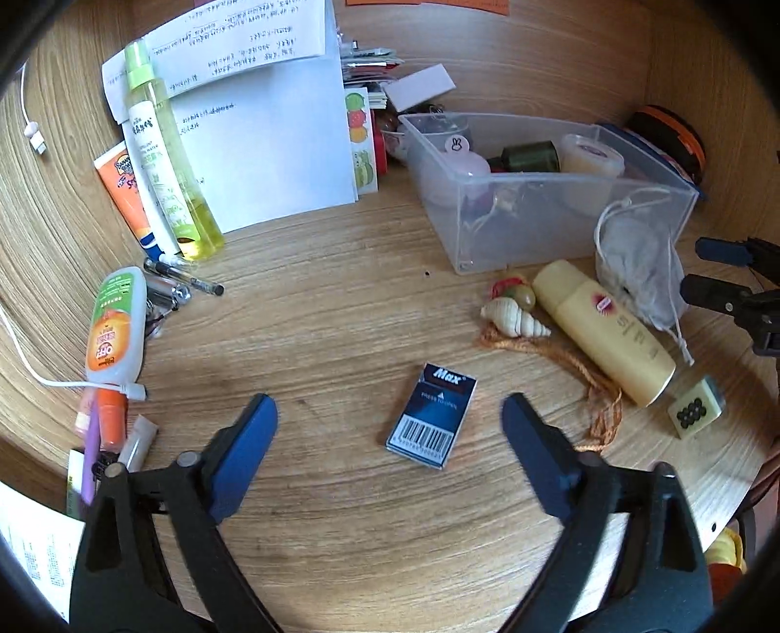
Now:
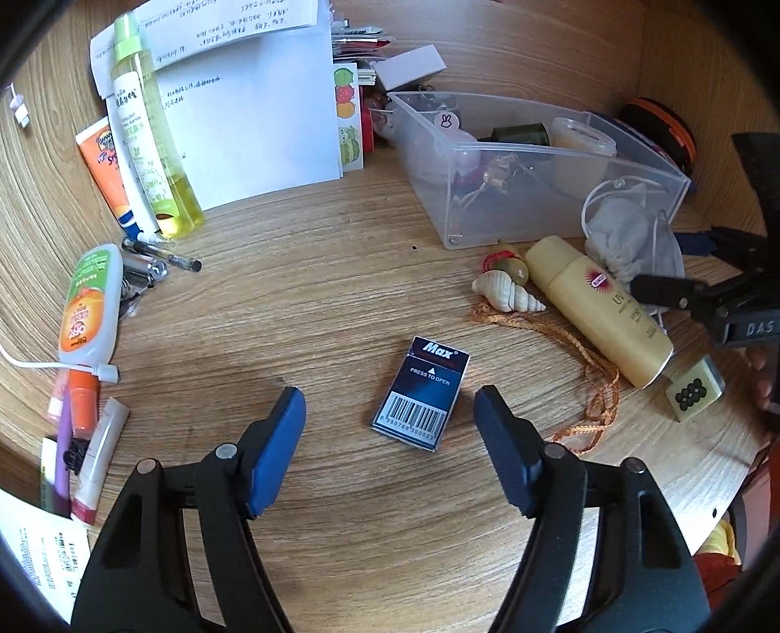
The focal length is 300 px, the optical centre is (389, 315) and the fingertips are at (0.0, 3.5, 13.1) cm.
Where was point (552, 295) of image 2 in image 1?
[559, 318]
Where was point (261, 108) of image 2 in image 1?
[275, 135]
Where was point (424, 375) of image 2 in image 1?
[433, 399]
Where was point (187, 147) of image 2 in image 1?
[205, 171]
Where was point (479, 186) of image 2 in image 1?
[489, 210]
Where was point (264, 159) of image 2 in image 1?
[281, 183]
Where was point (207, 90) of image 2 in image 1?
[222, 116]
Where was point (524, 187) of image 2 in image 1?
[533, 208]
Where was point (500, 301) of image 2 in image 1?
[507, 327]
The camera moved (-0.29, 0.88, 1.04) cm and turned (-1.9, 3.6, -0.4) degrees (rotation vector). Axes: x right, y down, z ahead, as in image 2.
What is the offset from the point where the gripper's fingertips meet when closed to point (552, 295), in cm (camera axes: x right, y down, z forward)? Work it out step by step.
In image 1: (559, 318)
Lens distortion: too large to triangulate
Estimated depth ≈ 14.2 cm
Right of the camera ≈ 8.6 cm
Down from the camera ≈ -1.0 cm
Offset = (right, down, depth) - fingertips = (8.6, -1.0, 14.2) - (0.0, 3.5, 13.1) = (8.6, -4.5, 1.1) cm
Between the fingers? no
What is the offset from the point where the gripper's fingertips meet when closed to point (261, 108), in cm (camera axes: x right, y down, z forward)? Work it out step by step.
In image 1: (275, 135)
Lens distortion: too large to triangulate
Estimated depth ≈ 18.4 cm
Right of the camera ≈ -10.4 cm
Down from the camera ≈ -16.8 cm
Offset = (right, down, depth) - fingertips = (-10.4, -16.8, 18.4) - (0.0, 3.5, 13.1) = (-10.4, -20.3, 5.3) cm
Between the fingers? no
